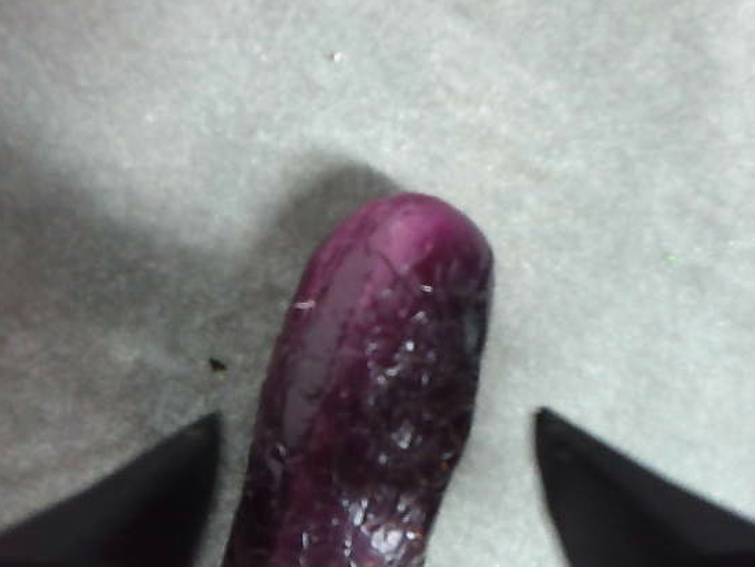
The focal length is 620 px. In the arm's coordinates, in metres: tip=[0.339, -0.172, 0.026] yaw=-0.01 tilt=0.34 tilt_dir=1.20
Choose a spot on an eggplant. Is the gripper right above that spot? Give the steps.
Eggplant: at (367, 412)
Going straight down, the gripper lands at: (377, 430)
Gap right in the picture ≈ -0.004 m
Gap up in the picture ≈ 0.009 m
Picture right, in the arm's axes = (cos(yaw), sin(yaw)) = (cos(-0.01), sin(-0.01)) = (1.000, -0.010)
Picture up, in the arm's axes = (-sin(yaw), cos(yaw)) = (0.010, 1.000)
Move = gap right * picture right + gap up * picture up = -0.004 * (1.000, -0.010) + 0.009 * (0.010, 1.000) = (-0.004, 0.009) m
New position = tip + move = (0.339, -0.172) + (-0.004, 0.009) = (0.335, -0.163) m
Distance to move = sqrt((-0.004)^2 + 0.009^2) = 0.010 m
Lined up (within 0.02 m)? 0.010 < 0.02, so yes
